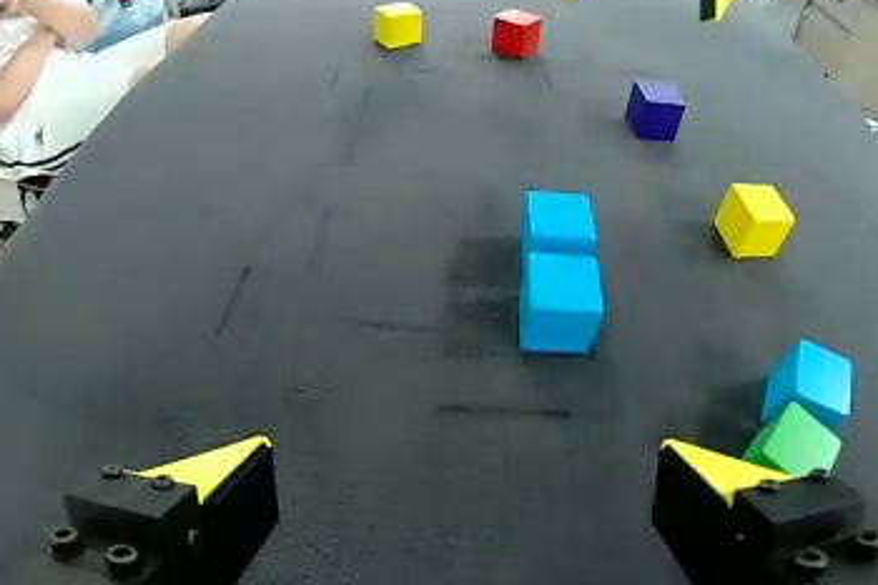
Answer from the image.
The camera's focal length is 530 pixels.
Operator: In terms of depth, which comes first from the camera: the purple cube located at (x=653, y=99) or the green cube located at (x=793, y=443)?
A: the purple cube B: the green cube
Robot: B
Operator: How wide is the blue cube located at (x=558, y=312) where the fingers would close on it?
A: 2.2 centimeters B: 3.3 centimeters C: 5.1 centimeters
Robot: B
